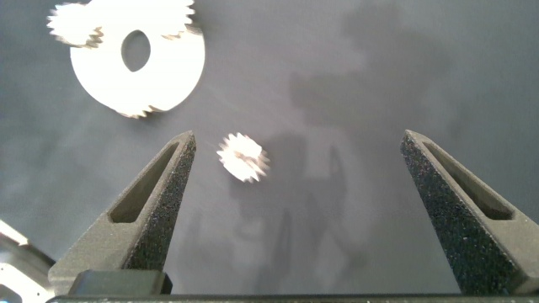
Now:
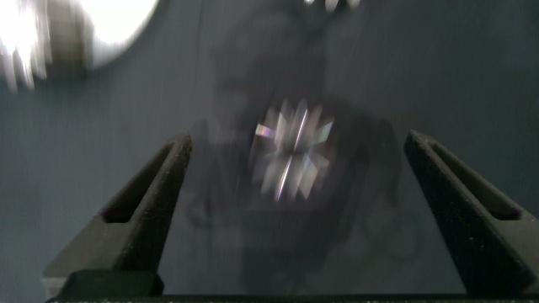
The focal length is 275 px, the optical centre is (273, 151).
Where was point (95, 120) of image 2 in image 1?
[146, 149]
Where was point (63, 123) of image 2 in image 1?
[129, 150]
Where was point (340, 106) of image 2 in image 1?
[266, 139]
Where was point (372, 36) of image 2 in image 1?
[278, 107]
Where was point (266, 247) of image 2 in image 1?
[232, 223]
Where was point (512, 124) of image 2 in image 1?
[354, 146]
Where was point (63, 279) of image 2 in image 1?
on the gripper
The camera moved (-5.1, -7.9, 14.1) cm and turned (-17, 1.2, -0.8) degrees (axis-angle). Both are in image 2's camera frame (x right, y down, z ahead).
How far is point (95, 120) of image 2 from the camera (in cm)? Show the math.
In image 1: (146, 149)
Lens distortion: small
Corrected for the turn = (146, 149) rotated by (17, -1.2, 0.8) degrees = (133, 62)
Disparity in y = 62 - 120 = -58 px
Pixels from centre = 62 - 151 = -89 px
Depth = (focal length * move down - pixels from centre * move ahead) / disparity = (275 * (-7.9) - (-89) * 14.1) / (-58) = (-2172.5 - (-1254.9)) / (-58) = -917.6 / (-58) = 15.8 cm
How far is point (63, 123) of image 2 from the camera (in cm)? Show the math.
In image 1: (129, 150)
Lens distortion: small
Corrected for the turn = (129, 150) rotated by (17, -1.2, 0.8) degrees = (115, 63)
Disparity in y = 63 - 123 = -60 px
Pixels from centre = 63 - 151 = -88 px
Depth = (focal length * move down - pixels from centre * move ahead) / disparity = (275 * (-7.9) - (-88) * 14.1) / (-60) = (-2172.5 - (-1240.8)) / (-60) = -931.7 / (-60) = 15.5 cm
